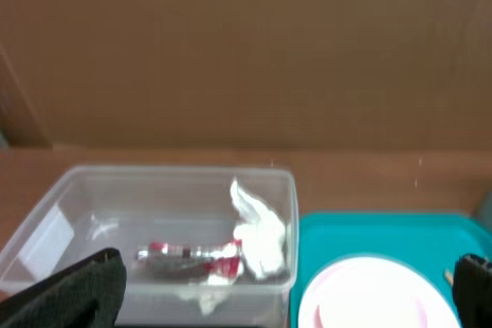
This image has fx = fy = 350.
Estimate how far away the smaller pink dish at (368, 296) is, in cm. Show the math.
Physical size ≈ 17.1 cm
Edges: (303, 296), (440, 296)
Size in pixels = 440 - 303 = 137 px
Distance from the camera = focal length · physical size / size in pixels = 350 · 17.1 / 137 = 43.7 cm
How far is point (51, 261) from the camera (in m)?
0.43
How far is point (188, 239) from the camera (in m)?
0.51
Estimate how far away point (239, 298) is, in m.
0.43
